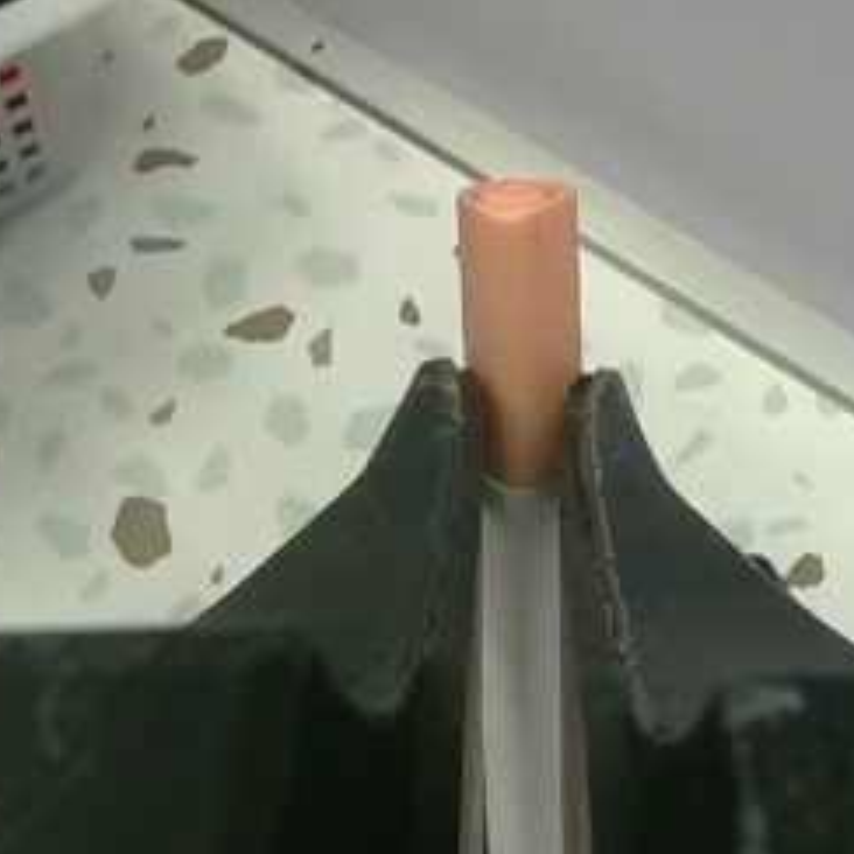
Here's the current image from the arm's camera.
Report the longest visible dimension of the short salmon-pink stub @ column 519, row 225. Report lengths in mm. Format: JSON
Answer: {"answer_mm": 30}
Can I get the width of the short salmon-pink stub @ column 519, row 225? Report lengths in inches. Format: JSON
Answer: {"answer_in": 0.5}
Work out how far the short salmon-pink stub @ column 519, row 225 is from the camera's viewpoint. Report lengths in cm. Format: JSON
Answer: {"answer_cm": 13.6}
